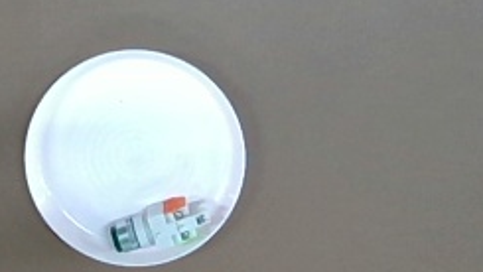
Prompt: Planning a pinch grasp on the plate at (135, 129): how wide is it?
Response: Looks like 18.4 cm.

